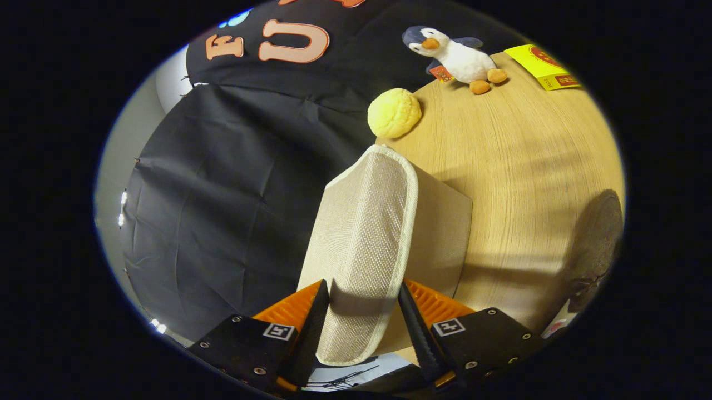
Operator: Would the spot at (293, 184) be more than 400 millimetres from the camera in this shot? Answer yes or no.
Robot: Yes.
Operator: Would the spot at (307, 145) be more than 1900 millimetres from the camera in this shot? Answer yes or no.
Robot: No.
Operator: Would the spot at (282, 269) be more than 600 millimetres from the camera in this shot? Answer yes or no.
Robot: Yes.
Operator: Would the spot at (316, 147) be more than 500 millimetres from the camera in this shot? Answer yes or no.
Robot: Yes.
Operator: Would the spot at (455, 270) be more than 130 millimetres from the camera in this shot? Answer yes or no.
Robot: Yes.
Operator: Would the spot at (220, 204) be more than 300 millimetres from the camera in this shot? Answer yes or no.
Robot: Yes.
